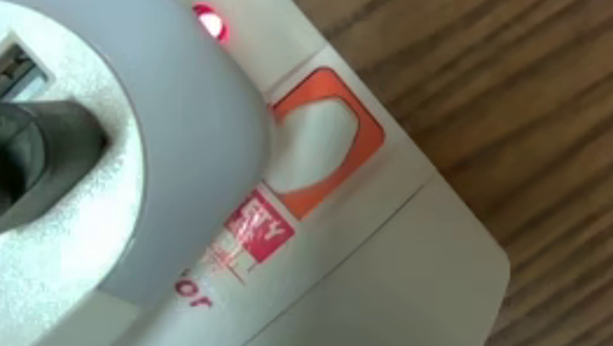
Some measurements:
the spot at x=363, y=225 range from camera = 5 in
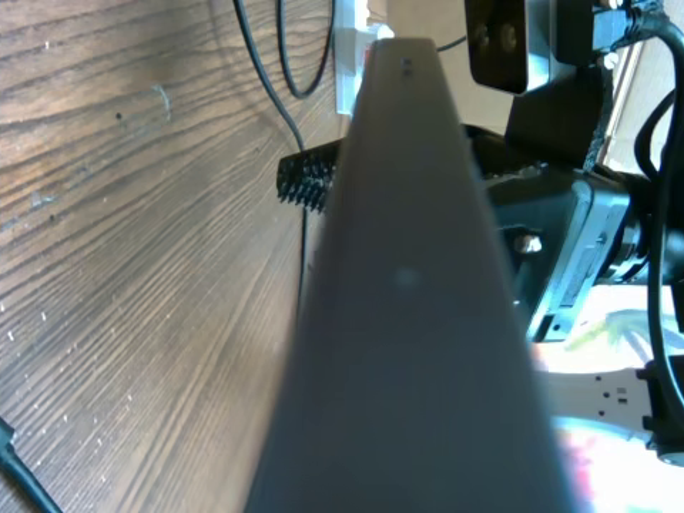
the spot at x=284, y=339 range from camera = 18 in
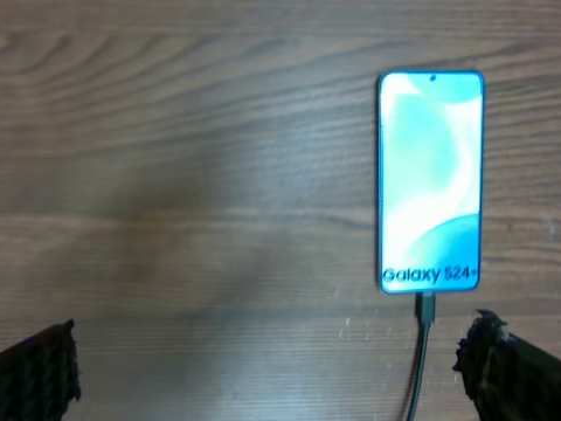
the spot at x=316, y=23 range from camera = 10 in
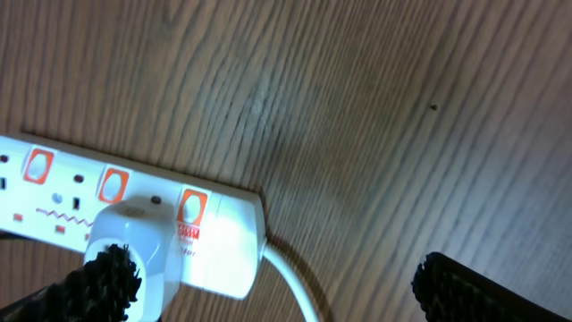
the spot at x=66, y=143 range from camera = 8 in
